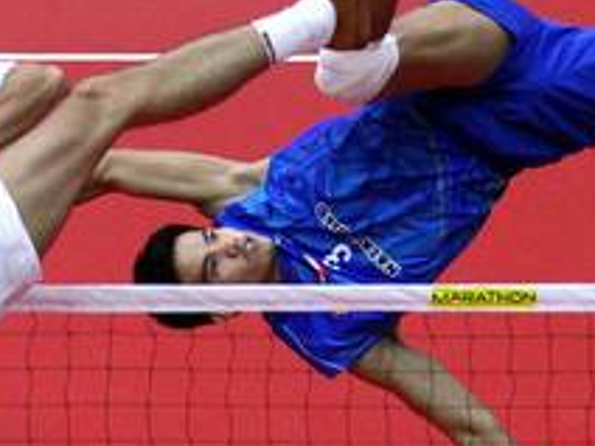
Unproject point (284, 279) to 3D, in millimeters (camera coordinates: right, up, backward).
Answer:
(-41, -181, -19439)

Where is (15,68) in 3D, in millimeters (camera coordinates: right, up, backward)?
(-784, 429, -16746)

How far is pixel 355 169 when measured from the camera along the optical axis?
19.5m

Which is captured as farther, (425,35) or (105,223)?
(105,223)

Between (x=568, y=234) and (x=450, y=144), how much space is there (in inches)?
253

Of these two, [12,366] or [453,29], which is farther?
[12,366]

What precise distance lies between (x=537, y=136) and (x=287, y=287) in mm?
2232

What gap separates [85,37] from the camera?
95.2 ft

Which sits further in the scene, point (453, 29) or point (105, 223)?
point (105, 223)

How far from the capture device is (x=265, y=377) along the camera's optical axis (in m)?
23.1

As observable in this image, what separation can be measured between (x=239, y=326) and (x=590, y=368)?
142 centimetres

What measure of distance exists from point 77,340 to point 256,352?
0.70 metres

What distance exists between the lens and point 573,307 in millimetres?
17270

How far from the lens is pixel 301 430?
22.4 m

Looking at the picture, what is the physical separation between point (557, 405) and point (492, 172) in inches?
130

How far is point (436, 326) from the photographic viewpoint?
23.8 m

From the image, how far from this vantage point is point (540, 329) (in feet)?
79.0

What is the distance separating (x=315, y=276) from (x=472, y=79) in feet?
2.93

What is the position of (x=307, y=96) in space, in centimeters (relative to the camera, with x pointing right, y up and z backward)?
(5, 59, -2793)

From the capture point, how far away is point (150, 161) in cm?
1970

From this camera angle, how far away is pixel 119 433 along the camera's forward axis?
22300 millimetres
